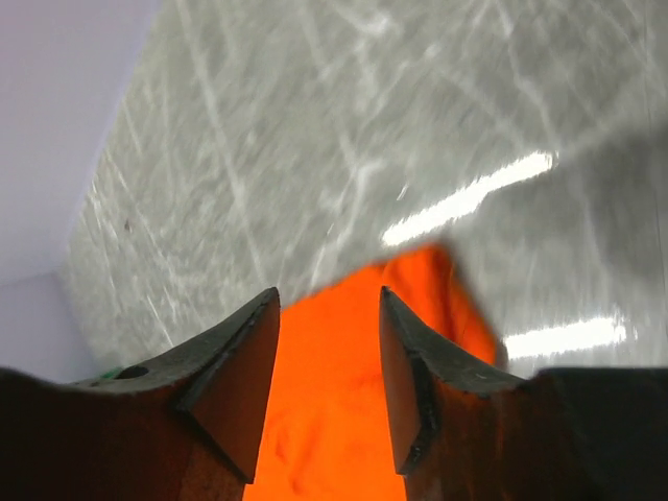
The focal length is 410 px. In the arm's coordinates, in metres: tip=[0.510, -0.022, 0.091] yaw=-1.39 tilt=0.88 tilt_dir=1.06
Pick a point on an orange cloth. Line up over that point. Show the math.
Orange cloth: at (326, 449)
Where the gripper would land: (432, 249)
Gap right in the image ≈ -0.077 m
Gap up in the image ≈ -0.182 m
Image right, in the arm's axes = (cos(yaw), sin(yaw)) = (cos(-1.39), sin(-1.39)) = (0.180, -0.984)
Image up, in the arm's axes = (-sin(yaw), cos(yaw)) = (0.984, 0.180)
Move = gap right × image right + gap up × image up = -0.077 × (0.180, -0.984) + (-0.182) × (0.984, 0.180) = (-0.193, 0.043) m
Goal = tip + move = (0.510, -0.022) + (-0.193, 0.043) = (0.317, 0.021) m
Distance to move = √((-0.193)² + 0.043²) = 0.198 m
Lined up before the move (within 0.02 m)? 0.198 ≥ 0.02, so no
